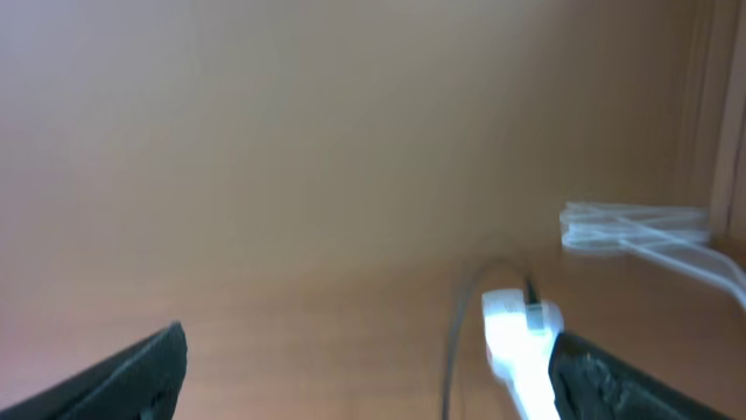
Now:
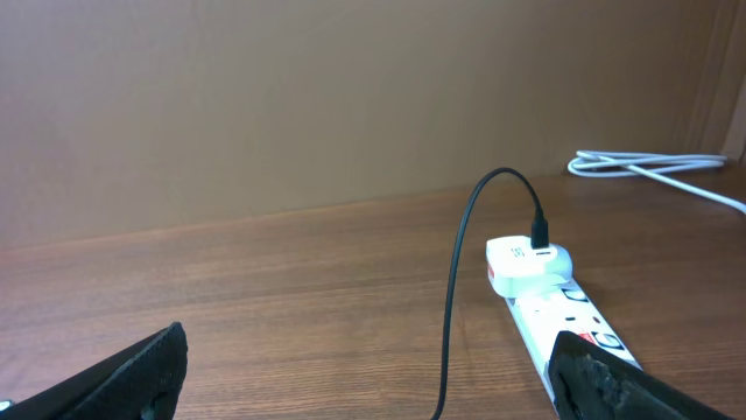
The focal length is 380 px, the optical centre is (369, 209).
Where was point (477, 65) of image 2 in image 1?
[470, 148]
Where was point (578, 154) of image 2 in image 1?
[570, 225]
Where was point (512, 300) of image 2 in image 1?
[510, 381]
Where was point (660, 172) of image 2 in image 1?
[651, 247]
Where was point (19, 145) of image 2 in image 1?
[32, 216]
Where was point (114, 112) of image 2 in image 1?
[127, 187]
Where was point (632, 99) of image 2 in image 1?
[617, 178]
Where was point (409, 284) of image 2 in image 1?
[408, 364]
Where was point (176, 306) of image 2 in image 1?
hidden
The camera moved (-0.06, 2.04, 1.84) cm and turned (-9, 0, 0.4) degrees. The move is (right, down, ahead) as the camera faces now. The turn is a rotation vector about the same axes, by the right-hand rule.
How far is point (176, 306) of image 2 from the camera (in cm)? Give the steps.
In image 1: hidden, so can't triangulate
Depth by eye ≈ 43.4 cm
